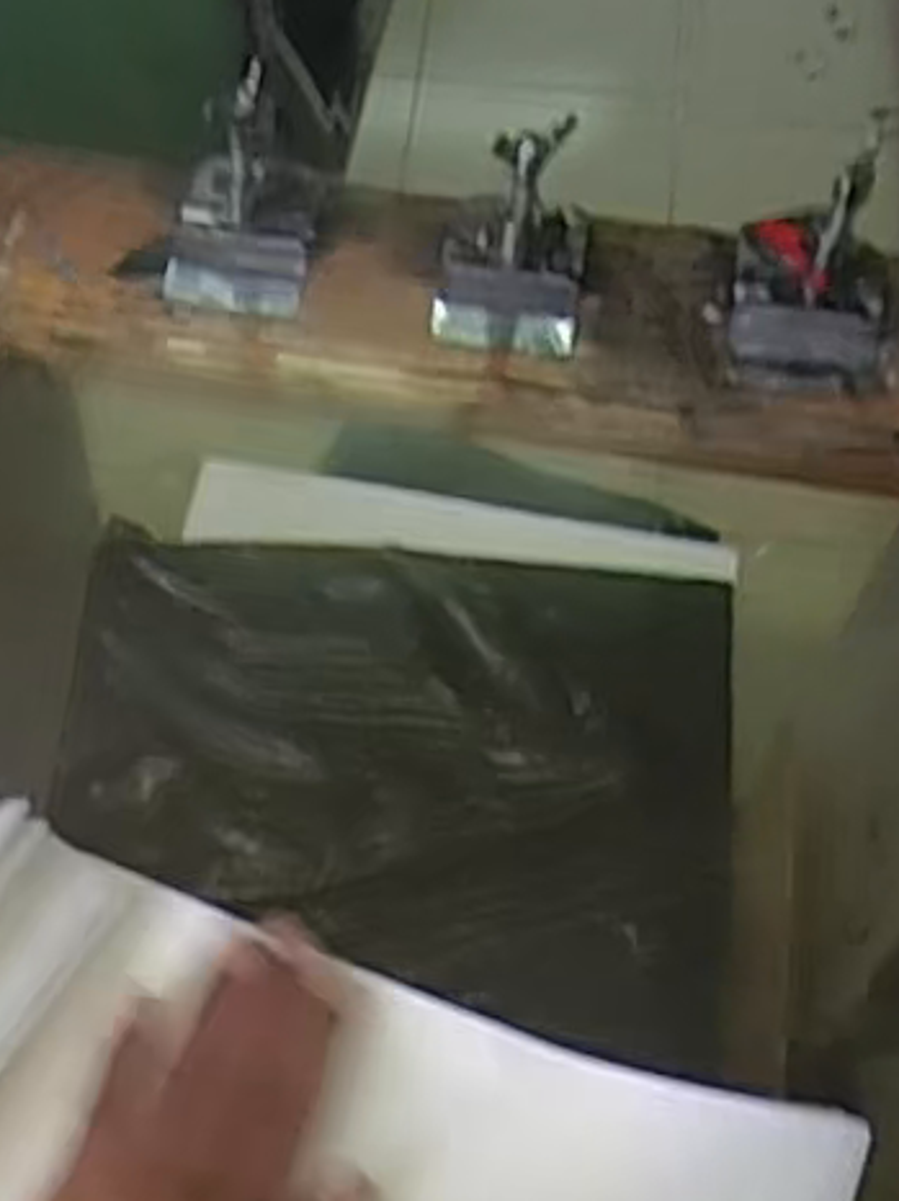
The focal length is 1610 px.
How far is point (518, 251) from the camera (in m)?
0.636
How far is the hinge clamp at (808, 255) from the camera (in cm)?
64.4
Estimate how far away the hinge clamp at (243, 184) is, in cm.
68.5
